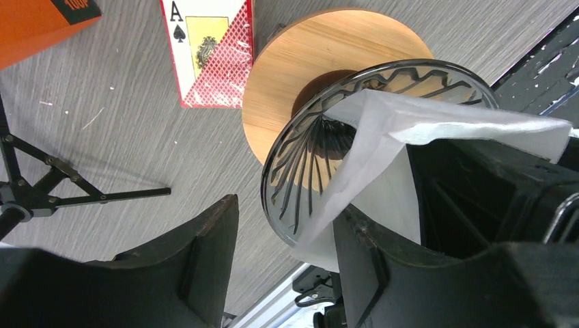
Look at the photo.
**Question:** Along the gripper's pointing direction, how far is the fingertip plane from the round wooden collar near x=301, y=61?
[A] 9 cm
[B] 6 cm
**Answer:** B

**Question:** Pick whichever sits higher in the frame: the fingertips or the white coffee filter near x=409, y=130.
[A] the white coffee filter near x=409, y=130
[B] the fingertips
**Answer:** A

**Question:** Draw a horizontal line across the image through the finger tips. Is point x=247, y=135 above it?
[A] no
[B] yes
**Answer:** B

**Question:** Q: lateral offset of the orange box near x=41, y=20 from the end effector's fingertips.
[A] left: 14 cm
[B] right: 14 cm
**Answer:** A

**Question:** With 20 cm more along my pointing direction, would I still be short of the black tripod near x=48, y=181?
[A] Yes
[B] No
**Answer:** B

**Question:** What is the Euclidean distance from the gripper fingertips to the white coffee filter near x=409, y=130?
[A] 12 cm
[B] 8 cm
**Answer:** B

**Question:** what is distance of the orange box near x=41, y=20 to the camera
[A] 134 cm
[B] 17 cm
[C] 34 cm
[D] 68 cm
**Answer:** B

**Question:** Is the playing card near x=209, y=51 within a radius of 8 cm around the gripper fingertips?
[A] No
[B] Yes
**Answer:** A

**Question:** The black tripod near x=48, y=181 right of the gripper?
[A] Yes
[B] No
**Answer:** B

